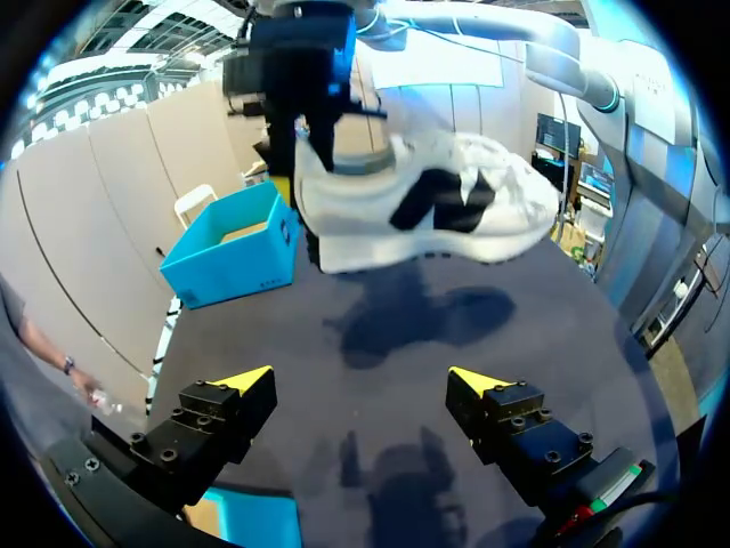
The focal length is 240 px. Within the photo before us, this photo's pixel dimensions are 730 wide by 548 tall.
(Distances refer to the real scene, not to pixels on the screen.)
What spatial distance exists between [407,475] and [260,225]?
0.79m

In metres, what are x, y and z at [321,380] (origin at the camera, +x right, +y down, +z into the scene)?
(-0.061, 0.147, 0.330)

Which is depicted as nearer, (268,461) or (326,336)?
(268,461)

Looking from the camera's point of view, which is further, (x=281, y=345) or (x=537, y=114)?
(x=537, y=114)

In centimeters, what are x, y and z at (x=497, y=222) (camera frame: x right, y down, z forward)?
(12.0, -5.2, 18.6)

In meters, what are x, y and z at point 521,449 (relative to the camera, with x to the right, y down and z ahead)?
(0.043, 0.045, 0.042)

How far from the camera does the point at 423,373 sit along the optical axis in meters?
0.31

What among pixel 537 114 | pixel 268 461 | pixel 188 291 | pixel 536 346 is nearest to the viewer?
pixel 268 461

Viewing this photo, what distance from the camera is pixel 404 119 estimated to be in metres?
1.88

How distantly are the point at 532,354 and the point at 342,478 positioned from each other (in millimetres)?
320

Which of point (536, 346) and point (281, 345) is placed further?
point (281, 345)

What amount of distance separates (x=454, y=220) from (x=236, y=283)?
453 mm

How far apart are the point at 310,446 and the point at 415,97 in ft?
7.85

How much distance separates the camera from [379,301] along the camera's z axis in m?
0.43

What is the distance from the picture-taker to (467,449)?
0.22 meters

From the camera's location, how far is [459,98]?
1626mm

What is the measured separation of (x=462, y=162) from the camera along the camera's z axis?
0.17 meters

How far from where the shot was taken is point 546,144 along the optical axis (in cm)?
167.5

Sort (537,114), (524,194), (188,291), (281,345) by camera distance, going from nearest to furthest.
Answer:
1. (524,194)
2. (281,345)
3. (188,291)
4. (537,114)

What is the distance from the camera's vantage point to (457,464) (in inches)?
8.27

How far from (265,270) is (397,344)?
0.30m

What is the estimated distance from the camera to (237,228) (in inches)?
29.95

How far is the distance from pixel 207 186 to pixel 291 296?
2288 mm
